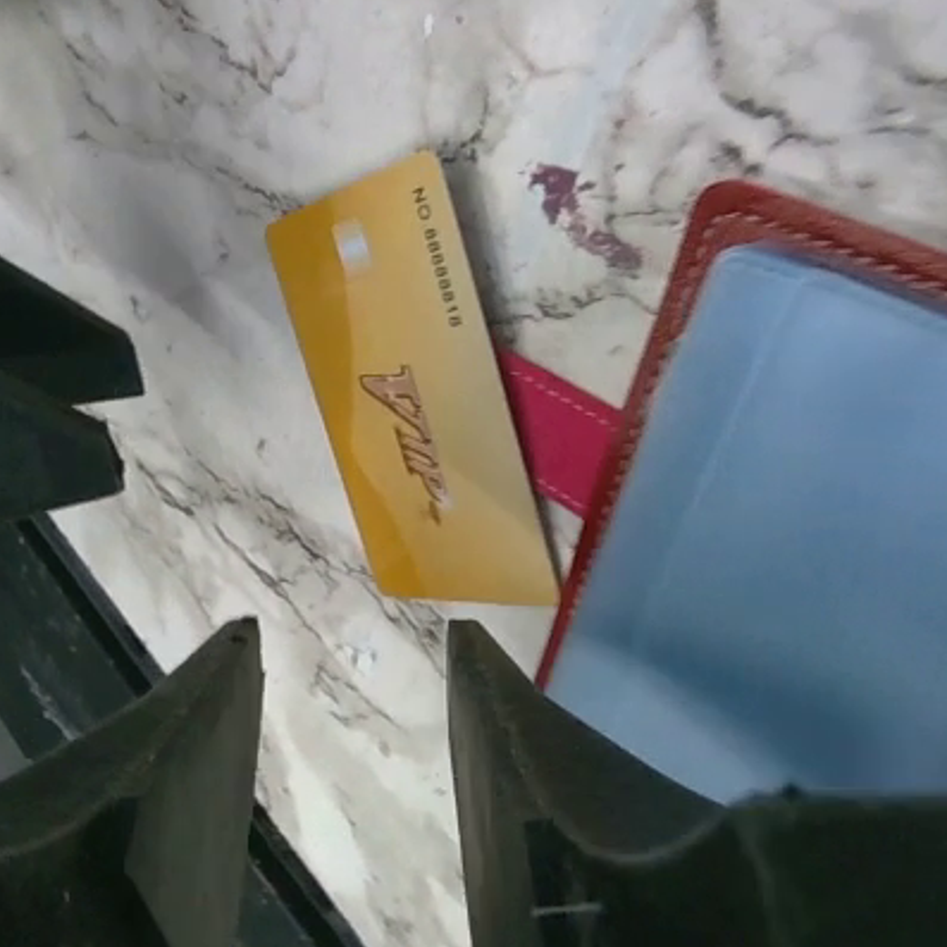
With the gold card as the goal, is the required motion of the red card holder at (x=733, y=213) to the left or to the right in the image?
left
Say the robot moves its gripper 2.1in forward in the direction it's pointing. Would the fingertips end up past where they'd be level with the gold card? Write 1 for yes and 0 for no.
0
Would a 0.8in forward shift leave the gripper's fingertips short of the red card holder at (x=733, y=213)? Write 1 for yes and 0 for no.
1
